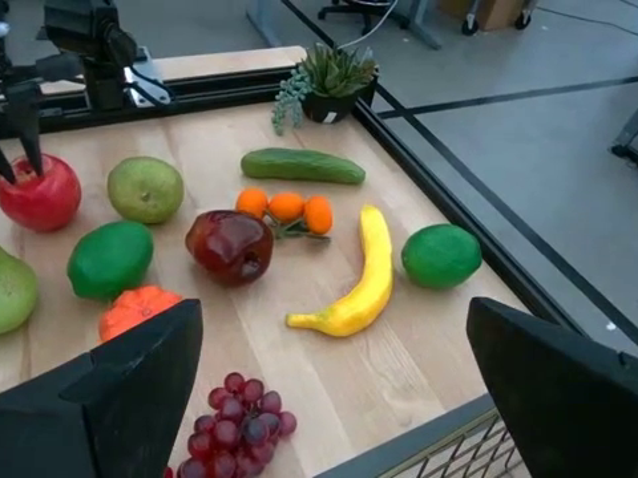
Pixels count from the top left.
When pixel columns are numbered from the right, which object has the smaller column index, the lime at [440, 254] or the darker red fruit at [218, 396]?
the lime
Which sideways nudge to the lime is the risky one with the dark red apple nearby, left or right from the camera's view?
left
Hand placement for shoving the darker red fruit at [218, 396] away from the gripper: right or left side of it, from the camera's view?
right
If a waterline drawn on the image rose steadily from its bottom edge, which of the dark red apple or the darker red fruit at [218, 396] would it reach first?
the darker red fruit
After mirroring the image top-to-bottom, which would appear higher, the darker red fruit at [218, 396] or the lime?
the darker red fruit
